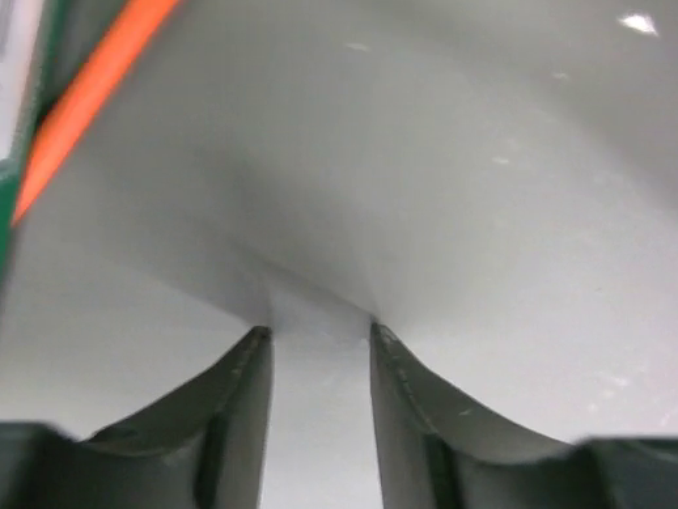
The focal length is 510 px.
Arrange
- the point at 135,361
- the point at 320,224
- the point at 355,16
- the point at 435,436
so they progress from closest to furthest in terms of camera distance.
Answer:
1. the point at 435,436
2. the point at 355,16
3. the point at 320,224
4. the point at 135,361

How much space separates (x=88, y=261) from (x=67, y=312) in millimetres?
21

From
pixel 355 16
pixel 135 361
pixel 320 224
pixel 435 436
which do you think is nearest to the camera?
pixel 435 436

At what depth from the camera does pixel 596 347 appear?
147mm

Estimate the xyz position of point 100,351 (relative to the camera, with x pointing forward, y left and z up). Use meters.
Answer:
(0.158, 0.076, -0.031)

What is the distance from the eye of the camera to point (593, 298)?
0.461 ft

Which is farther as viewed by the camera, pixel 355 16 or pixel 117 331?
pixel 117 331

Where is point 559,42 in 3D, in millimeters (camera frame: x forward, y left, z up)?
(113, -47, 46)

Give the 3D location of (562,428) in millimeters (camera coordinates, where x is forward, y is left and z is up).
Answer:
(162, -71, -55)

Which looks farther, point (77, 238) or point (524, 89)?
point (77, 238)

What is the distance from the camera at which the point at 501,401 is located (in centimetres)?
15.8

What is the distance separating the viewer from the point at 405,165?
0.415 feet

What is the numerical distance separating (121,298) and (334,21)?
9.7 cm

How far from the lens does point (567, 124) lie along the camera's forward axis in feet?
0.40

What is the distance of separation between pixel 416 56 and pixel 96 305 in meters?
0.11

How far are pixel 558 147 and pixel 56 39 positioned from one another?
117mm

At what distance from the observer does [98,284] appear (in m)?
0.15

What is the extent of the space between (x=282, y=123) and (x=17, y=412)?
0.464 feet

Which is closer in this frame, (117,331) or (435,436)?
(435,436)

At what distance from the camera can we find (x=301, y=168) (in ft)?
0.42

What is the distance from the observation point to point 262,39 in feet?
0.38

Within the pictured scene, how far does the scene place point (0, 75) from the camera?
95mm

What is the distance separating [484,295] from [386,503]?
61 mm
